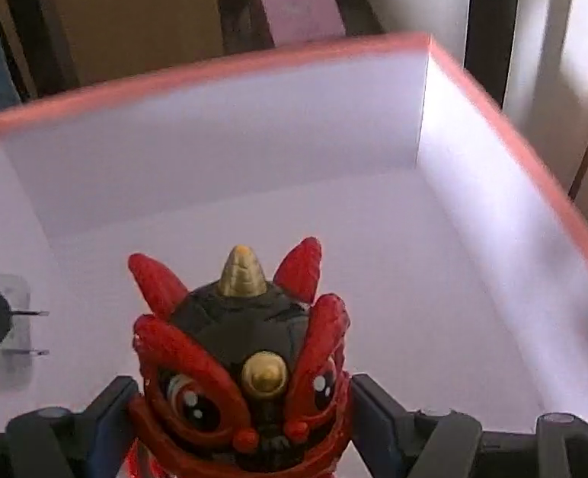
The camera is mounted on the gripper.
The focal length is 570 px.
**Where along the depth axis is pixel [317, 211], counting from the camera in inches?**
approximately 15.6 in

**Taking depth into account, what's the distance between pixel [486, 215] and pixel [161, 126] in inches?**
approximately 8.1 in

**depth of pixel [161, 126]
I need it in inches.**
approximately 13.0 in

